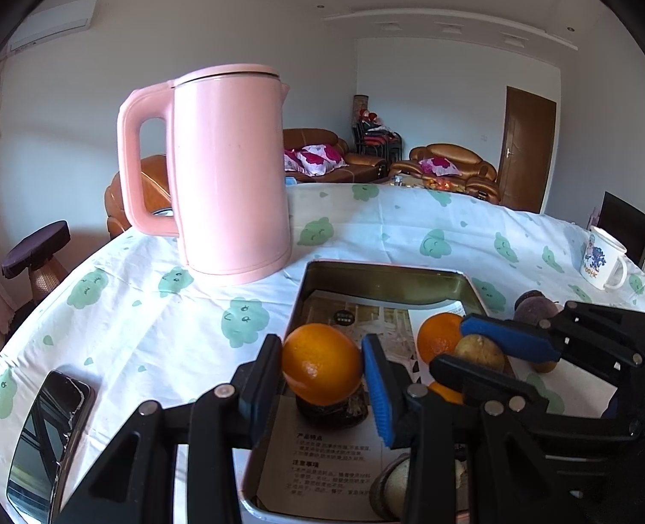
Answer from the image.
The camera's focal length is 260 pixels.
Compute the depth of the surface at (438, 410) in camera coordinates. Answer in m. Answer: 0.064
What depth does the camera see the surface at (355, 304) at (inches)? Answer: 9.5
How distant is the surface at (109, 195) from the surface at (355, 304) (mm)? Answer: 1906
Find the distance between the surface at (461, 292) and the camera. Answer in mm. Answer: 215
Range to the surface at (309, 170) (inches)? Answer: 97.4
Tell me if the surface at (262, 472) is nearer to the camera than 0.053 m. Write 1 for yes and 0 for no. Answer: 0
